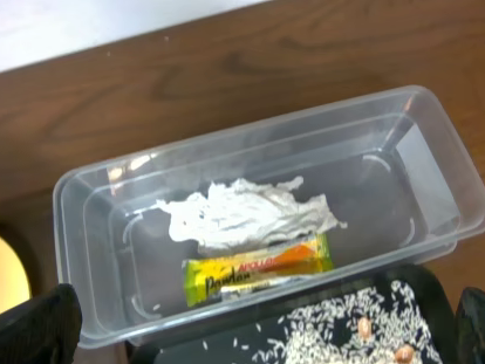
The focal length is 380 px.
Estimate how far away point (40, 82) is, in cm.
45.1
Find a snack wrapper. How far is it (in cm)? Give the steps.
Location: (298, 258)
Opposite edges: (184, 284), (327, 247)
Span in pixels = √((327 - 184)² + (284 - 247)²) = 148 px
True span ≈ 13.3 cm
Distance = focal length · true span / span in pixels = 380 · 13.3 / 148 = 34.1 cm
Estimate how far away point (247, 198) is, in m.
0.37
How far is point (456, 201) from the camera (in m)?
0.31
